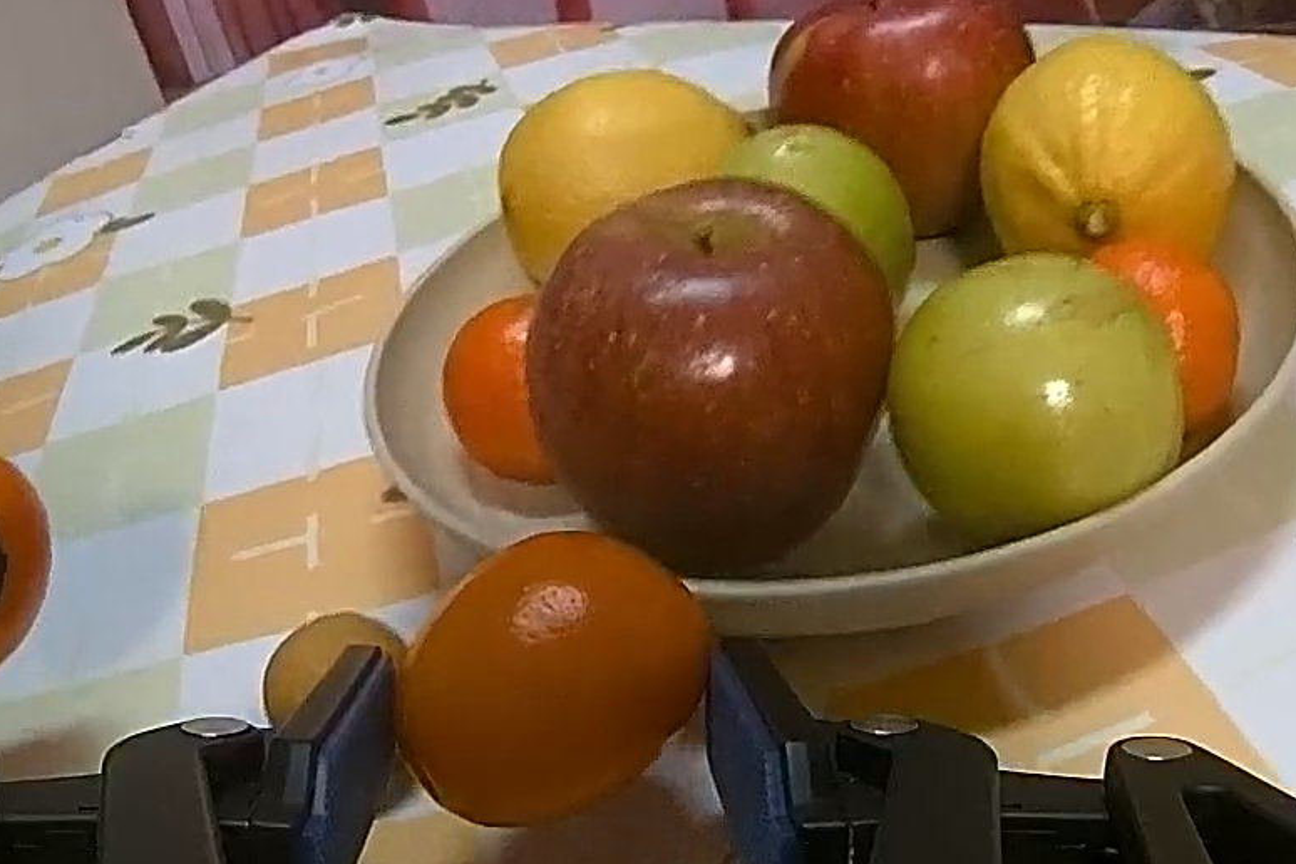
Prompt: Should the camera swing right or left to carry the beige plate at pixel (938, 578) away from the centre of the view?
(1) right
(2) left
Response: 2

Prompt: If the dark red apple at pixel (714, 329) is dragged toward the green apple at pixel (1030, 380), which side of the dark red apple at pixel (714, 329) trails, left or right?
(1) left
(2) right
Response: 1

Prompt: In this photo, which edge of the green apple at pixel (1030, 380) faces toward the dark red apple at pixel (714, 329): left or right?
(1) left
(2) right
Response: 1

